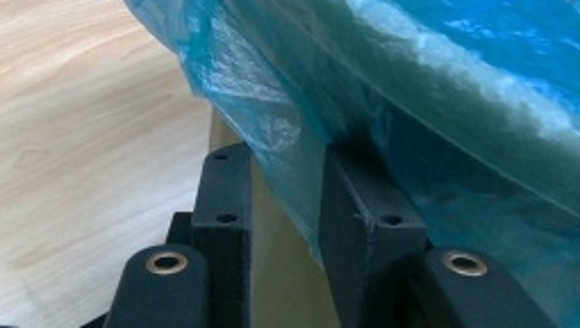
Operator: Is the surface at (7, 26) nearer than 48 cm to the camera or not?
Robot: Yes
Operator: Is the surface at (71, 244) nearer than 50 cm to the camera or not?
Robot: Yes
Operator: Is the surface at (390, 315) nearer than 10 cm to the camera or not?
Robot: Yes
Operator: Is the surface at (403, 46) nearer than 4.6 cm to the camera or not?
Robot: No
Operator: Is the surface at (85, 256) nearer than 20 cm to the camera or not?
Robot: No
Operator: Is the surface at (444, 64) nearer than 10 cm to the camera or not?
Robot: Yes
